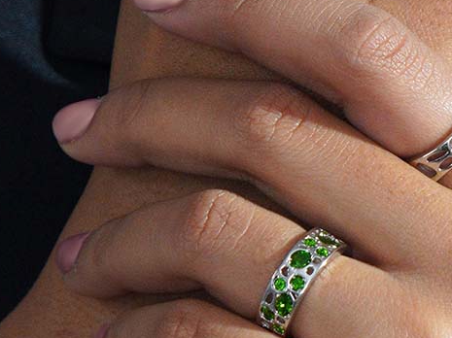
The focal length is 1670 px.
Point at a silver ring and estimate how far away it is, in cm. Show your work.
Location: (295, 279)
Edge pixels: (262, 328), (327, 231)
Size in the image = √((327 − 262)² + (328 − 231)²) = 117 px
True size ≈ 1.9 cm
Depth = focal length × true size / size in the image = 1670 × 1.9 / 117 = 27.1 cm
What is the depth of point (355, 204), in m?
0.277
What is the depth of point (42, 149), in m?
0.370
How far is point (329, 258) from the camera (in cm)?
27.4
